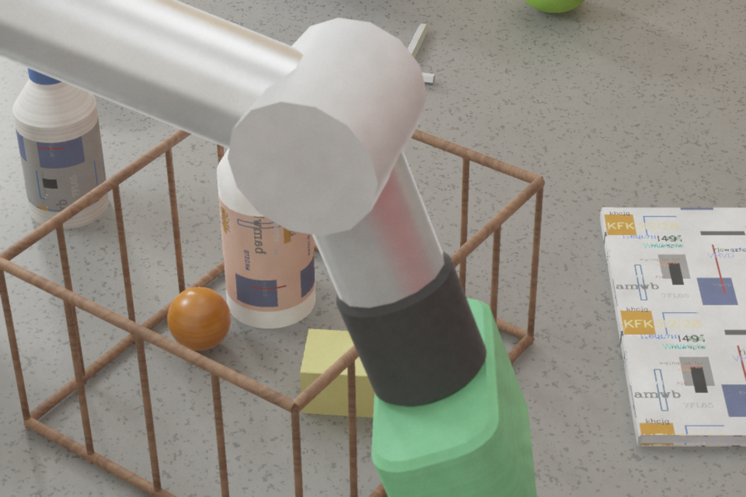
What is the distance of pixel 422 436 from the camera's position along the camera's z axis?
65.1cm

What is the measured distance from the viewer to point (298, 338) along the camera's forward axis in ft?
3.701

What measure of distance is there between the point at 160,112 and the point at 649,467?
50.8 centimetres

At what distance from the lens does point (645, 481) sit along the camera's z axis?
1.017m

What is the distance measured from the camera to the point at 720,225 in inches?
47.65

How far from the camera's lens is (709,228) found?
47.53 inches

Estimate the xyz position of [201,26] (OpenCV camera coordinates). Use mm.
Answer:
(-65, -84, 623)

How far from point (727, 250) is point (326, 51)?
2.062ft

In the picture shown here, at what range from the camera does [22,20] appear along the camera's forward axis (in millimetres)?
620

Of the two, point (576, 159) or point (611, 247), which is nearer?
point (611, 247)

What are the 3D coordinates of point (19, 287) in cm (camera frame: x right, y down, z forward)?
(-25.2, 2.8, 117.5)

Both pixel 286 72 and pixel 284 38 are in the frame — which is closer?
pixel 286 72

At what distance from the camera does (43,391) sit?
1.087m

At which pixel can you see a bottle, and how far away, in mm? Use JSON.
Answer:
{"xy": [59, 148], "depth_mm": 1187}

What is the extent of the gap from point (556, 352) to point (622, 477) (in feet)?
0.398

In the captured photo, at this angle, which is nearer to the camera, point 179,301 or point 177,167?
point 179,301

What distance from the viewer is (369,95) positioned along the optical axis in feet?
2.008

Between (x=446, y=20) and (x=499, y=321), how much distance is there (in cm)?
42.9
